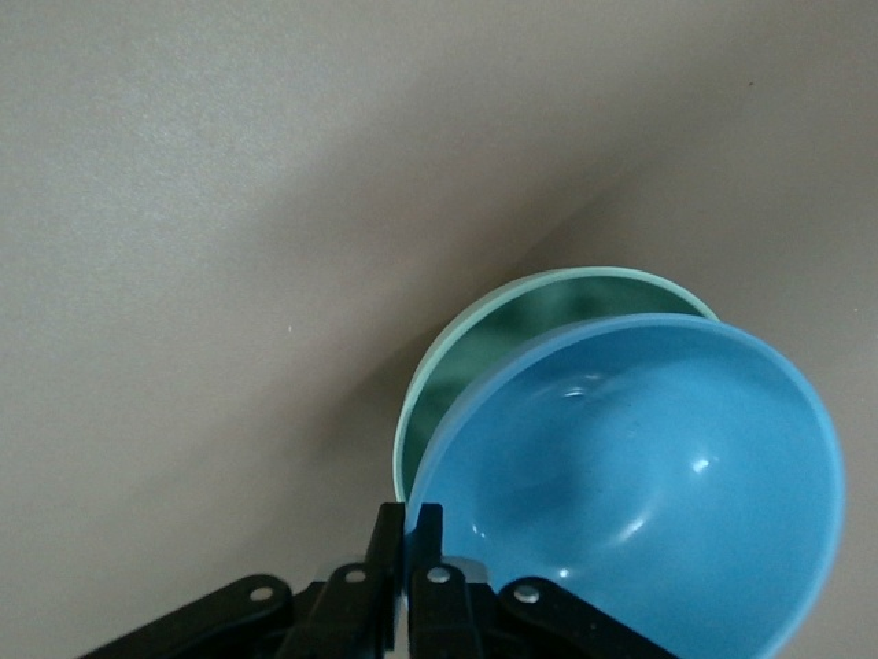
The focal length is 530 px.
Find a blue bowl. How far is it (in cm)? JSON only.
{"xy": [645, 463], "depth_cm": 17.6}
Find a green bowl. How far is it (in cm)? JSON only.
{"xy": [538, 302], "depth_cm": 19.5}
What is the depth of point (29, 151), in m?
0.18
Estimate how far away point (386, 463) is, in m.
0.24
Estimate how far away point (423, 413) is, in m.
0.20
